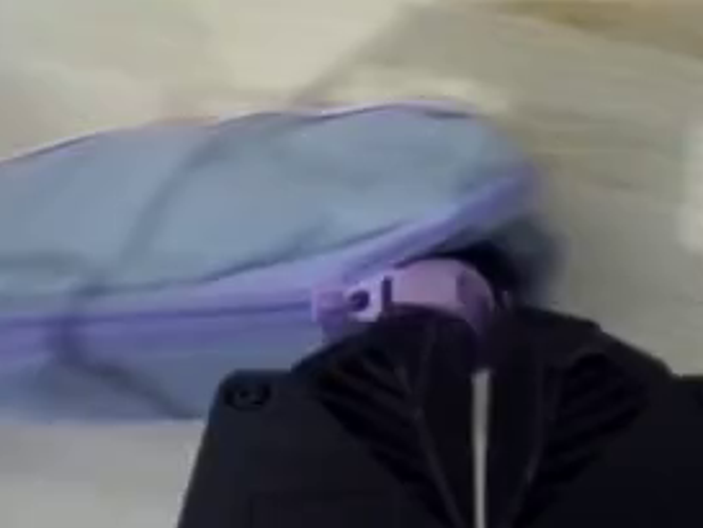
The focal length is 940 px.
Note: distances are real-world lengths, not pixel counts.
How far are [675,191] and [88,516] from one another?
0.223 m

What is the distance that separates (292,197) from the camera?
22.4cm

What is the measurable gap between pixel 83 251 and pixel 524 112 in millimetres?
140

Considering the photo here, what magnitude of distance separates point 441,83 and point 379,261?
111mm

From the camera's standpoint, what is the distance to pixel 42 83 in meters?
0.308

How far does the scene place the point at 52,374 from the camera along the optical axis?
0.252 metres

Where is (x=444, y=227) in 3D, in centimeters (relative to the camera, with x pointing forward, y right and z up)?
(21.1, 2.1, 0.8)

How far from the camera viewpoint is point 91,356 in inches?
9.54

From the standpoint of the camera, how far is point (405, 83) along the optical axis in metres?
0.300

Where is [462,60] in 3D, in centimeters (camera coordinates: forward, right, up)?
(29.8, 3.6, 6.5)

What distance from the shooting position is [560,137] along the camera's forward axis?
29.9cm

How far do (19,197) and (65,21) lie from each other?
0.246 ft

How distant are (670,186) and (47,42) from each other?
202 millimetres

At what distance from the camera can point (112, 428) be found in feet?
1.067

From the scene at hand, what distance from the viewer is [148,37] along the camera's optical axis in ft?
0.997

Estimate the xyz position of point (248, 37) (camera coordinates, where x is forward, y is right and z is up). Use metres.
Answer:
(0.302, -0.031, 0.071)

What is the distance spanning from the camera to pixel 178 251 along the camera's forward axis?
0.235 metres
